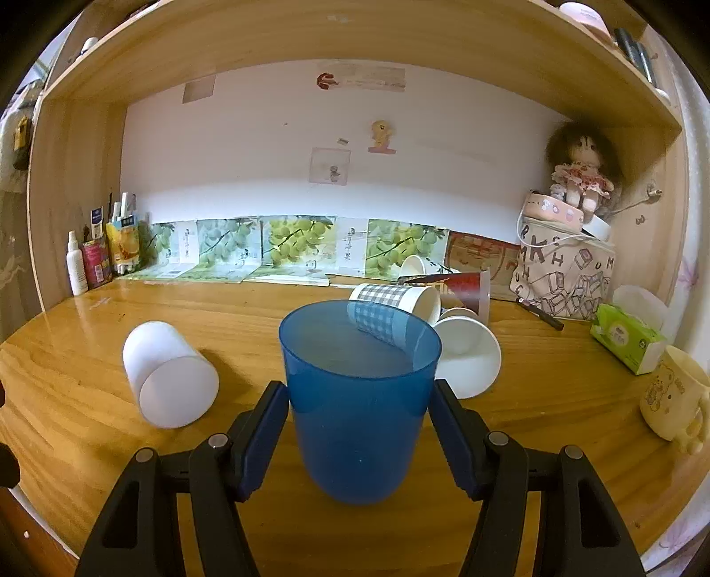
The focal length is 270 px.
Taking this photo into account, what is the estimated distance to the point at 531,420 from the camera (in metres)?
0.195

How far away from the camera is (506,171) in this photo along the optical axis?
43.6cm

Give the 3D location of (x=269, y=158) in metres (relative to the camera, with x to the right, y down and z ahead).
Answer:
(-0.171, -0.296, 0.442)

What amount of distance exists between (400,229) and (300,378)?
0.451m

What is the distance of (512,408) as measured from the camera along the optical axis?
0.210m

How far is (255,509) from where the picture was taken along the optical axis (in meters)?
0.119

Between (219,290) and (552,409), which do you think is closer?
(552,409)

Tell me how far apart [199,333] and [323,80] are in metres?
0.487

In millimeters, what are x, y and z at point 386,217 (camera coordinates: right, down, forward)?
(52, -181, 490)

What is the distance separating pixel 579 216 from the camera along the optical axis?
1.183 ft

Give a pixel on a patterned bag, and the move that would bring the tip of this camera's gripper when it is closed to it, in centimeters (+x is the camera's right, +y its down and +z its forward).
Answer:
[562,279], offset (35.3, -9.6, 25.1)

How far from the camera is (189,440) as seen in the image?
0.152m

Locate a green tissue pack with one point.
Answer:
[628, 337]

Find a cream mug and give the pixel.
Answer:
[672,395]

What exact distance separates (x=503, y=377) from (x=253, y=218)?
19.69 inches

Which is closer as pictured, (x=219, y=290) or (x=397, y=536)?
(x=397, y=536)

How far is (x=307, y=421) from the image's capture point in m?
0.101

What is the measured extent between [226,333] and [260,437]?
0.785ft

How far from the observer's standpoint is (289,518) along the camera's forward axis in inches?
4.63

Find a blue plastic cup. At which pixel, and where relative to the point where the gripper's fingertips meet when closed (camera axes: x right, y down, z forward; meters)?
[357, 400], offset (-0.002, -0.008, -0.043)

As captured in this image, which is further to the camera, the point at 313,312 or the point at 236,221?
the point at 236,221
